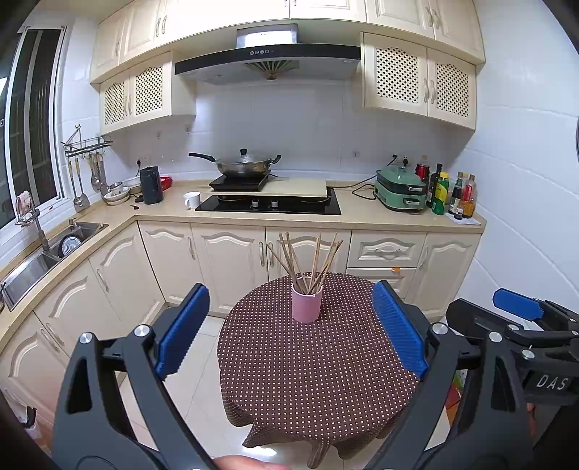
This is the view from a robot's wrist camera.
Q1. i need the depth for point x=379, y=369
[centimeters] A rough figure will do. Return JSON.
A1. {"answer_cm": 41}

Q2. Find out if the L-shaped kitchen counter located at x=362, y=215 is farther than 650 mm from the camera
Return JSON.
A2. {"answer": true}

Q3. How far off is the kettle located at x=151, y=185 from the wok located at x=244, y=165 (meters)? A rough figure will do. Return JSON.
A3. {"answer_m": 0.61}

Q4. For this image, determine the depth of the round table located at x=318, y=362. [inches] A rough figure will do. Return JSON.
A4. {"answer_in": 18}

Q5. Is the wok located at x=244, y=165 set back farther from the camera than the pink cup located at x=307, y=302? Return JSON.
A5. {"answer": true}

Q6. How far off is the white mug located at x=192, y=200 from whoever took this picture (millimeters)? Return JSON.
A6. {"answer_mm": 1091}

